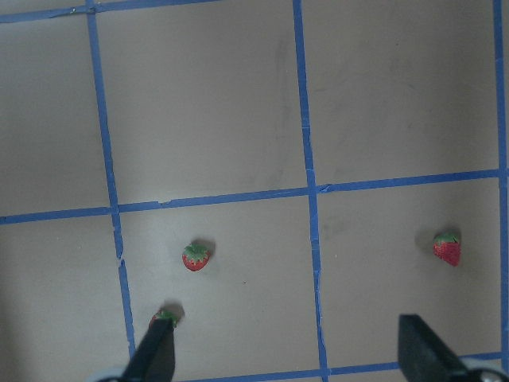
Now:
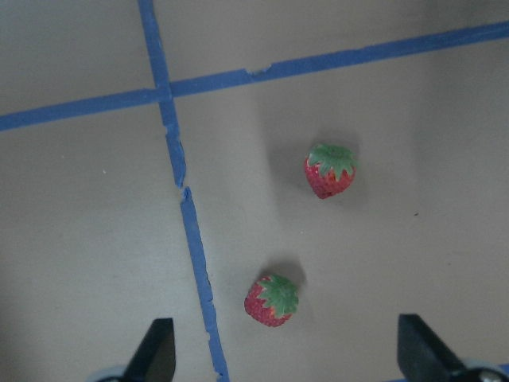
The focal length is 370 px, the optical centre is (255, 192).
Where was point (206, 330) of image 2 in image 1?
[127, 340]
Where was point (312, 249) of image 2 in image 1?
[188, 297]
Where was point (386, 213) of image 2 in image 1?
[229, 281]
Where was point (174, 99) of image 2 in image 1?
[119, 213]
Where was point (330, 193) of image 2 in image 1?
[194, 270]
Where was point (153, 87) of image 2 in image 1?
[109, 206]
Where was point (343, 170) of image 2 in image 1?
[198, 259]
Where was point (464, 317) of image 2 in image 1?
[271, 342]
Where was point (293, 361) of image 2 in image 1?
[176, 362]
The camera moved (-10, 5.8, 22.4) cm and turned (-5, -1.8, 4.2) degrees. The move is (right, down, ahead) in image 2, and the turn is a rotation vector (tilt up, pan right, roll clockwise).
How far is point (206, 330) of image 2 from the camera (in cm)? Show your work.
Same point in image 1: (127, 340)
Lens distortion: small
Without the rotation = (127, 340) rotated by (5, 1.8, -4.2) degrees = (153, 311)
Disparity in x = 153 - 206 = -53 px
Pixels from centre = 153 - 255 = -102 px
Depth = (focal length · move right - pixels from centre · move ahead) / disparity = (370 · (-10) - (-102) · 22.4) / (-53) = (-3700 - (-2284.8)) / (-53) = -1415.2 / (-53) = 26.7 cm
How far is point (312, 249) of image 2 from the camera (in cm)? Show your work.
Same point in image 1: (188, 297)
Lens distortion: small
Without the rotation = (188, 297) rotated by (5, 1.8, -4.2) degrees = (208, 267)
Disparity in x = 208 - 312 = -104 px
Pixels from centre = 208 - 255 = -47 px
Depth = (focal length · move right - pixels from centre · move ahead) / disparity = (370 · (-10) - (-47) · 22.4) / (-104) = (-3700 - (-1052.8)) / (-104) = -2647.2 / (-104) = 25.5 cm
